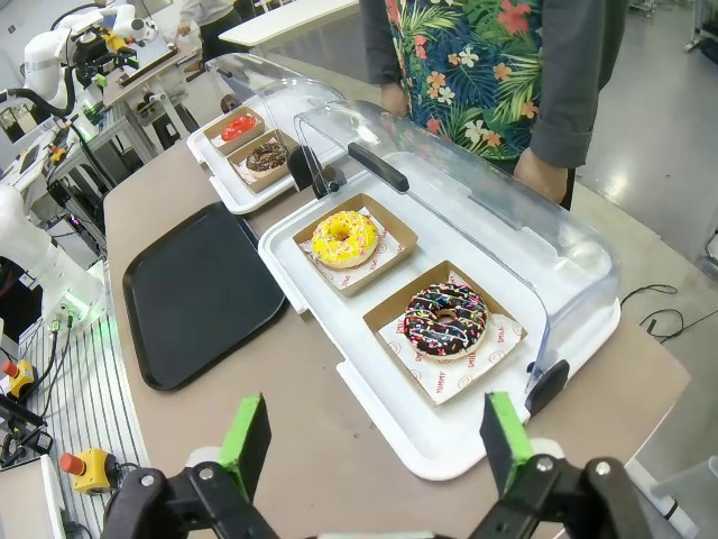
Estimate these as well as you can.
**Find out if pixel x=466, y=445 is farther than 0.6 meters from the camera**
no

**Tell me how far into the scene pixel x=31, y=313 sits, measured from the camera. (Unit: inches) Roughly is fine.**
around 55 inches

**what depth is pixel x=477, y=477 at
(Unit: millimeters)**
around 356 millimeters

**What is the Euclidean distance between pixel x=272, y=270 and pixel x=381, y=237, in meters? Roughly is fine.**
around 0.16 meters

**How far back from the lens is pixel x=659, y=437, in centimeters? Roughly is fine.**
around 92 centimeters

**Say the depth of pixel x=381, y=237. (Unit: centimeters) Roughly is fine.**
around 57 centimeters

